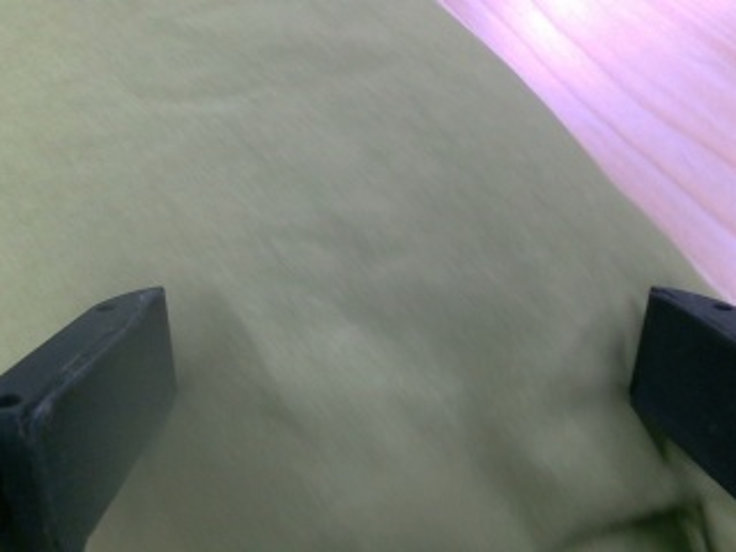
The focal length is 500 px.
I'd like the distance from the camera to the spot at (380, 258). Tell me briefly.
The distance between the lens and the spot at (380, 258) is 9.9cm.
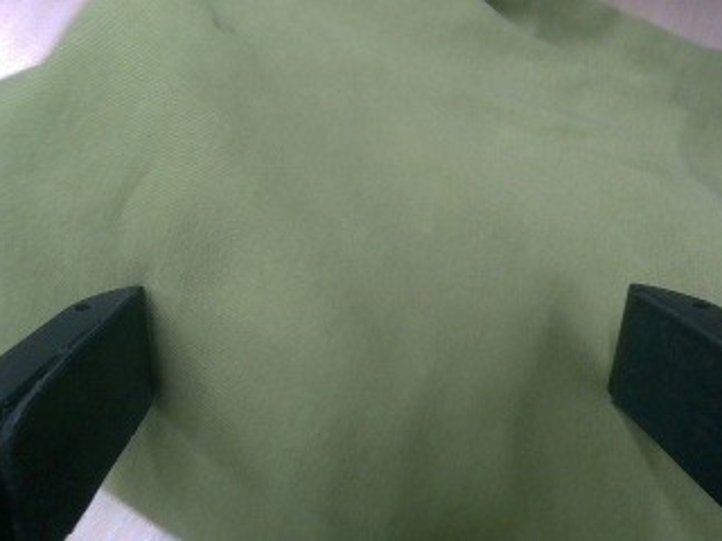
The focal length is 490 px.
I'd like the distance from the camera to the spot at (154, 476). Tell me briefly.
The distance between the lens and the spot at (154, 476) is 10.0cm.
